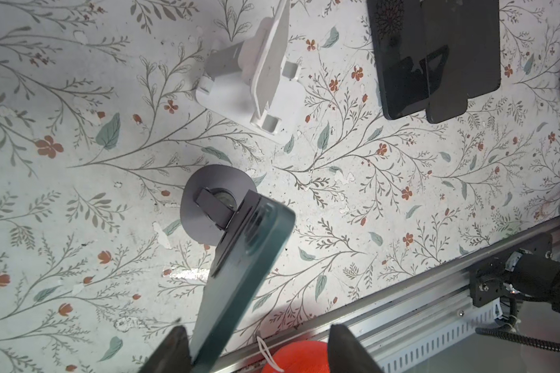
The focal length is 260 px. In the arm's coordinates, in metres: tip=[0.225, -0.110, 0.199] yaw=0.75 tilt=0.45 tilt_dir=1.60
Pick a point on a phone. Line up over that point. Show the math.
Phone: at (393, 0)
Going straight down, the gripper lands at: (202, 215)
Error right in the image ~ 0.228 m
Error up in the image ~ 0.230 m
Image right, in the arm's axes = (cos(yaw), sin(yaw)) = (cos(0.75), sin(0.75)) = (0.732, 0.682)
Image up, in the arm's axes = (-sin(yaw), cos(yaw)) = (-0.682, 0.732)
Move = error right * image right + error up * image up = 0.228 * (0.732, 0.682) + 0.230 * (-0.682, 0.732) = (0.010, 0.324) m
Target = tip + move = (0.225, -0.110) + (0.010, 0.324) = (0.235, 0.214) m
Distance to move = sqrt(0.010**2 + 0.324**2) = 0.324 m
Already lined up (within 0.02 m)? 0.324 >= 0.02, so no
